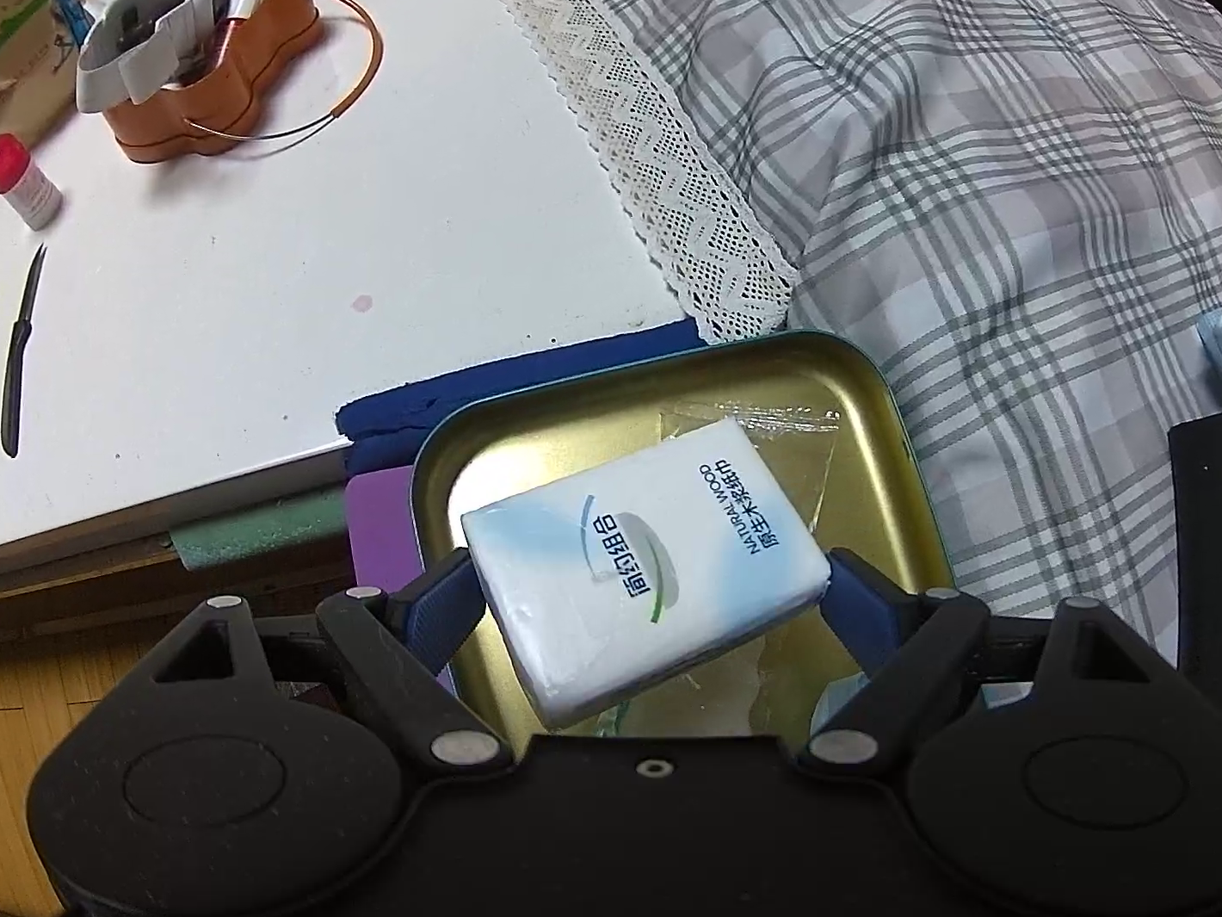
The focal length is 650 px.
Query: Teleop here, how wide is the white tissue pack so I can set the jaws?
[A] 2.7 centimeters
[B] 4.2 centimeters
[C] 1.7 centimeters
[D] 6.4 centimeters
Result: D
